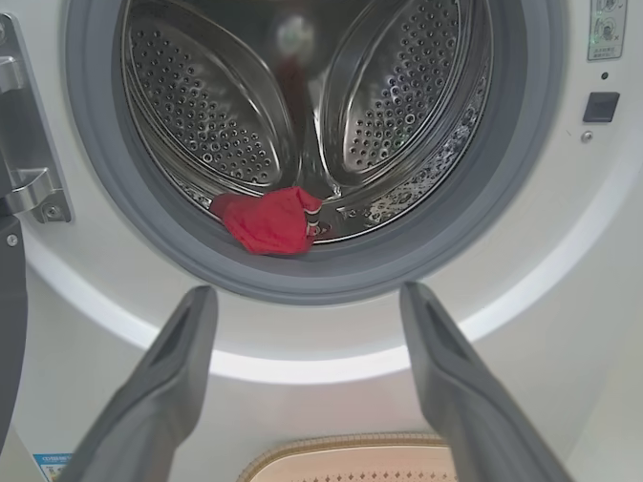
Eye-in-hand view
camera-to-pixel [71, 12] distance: 24.3 centimetres.
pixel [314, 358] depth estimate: 39.9 centimetres.
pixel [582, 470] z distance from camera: 56.5 centimetres.
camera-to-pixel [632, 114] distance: 30.9 centimetres.
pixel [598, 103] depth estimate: 30.6 centimetres.
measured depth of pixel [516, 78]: 30.0 centimetres.
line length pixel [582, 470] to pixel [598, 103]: 45.9 centimetres.
